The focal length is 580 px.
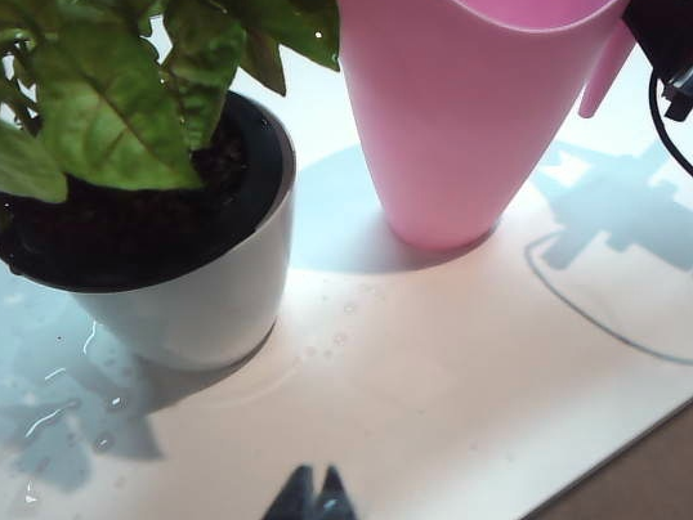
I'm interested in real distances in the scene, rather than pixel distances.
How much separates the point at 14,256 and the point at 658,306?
37.2 cm

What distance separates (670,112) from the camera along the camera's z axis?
11.95 inches

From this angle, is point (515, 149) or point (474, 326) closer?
point (515, 149)

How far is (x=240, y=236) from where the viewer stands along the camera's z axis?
253 millimetres

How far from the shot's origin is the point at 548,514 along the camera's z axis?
30.6 cm

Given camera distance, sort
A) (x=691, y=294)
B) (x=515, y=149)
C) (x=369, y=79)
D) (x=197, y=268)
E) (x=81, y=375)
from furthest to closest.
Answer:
(x=691, y=294)
(x=81, y=375)
(x=515, y=149)
(x=369, y=79)
(x=197, y=268)

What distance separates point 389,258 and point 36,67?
0.274 meters

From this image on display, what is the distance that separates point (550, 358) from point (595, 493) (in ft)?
0.266

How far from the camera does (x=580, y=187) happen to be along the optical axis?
45.6 cm

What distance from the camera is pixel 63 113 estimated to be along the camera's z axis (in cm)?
16.9

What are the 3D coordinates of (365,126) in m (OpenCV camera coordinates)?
(0.011, -0.075, 0.327)

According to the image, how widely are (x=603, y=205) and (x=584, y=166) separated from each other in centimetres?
4.3

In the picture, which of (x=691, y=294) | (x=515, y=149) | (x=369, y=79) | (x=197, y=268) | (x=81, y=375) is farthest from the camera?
(x=691, y=294)

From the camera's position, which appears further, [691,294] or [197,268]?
[691,294]

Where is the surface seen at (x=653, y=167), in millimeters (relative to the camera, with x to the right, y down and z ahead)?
(252, -76, 470)

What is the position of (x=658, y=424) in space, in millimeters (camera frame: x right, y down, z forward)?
(182, 96, 335)

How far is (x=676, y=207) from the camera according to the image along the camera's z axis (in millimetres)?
442

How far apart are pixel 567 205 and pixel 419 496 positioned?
9.90 inches

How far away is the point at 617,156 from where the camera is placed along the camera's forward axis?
479 millimetres

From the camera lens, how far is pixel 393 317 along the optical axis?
0.380 meters

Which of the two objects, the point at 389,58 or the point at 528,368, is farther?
the point at 528,368

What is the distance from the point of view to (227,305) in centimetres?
28.5

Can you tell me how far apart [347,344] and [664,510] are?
197mm
